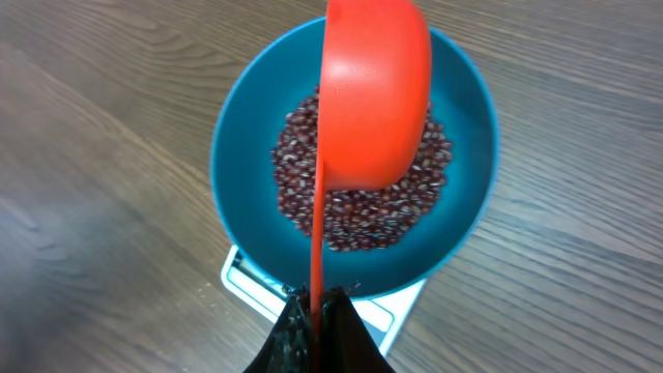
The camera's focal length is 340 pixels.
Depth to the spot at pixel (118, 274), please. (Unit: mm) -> Roughly 351mm.
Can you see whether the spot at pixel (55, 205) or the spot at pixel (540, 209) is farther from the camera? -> The spot at pixel (55, 205).
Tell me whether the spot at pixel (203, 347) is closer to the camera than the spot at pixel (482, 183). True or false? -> False.
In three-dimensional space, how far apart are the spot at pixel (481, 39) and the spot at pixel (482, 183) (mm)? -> Roughly 165mm.
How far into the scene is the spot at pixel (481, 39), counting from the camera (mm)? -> Roughly 275mm.
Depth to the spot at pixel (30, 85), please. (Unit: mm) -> Roughly 448mm.
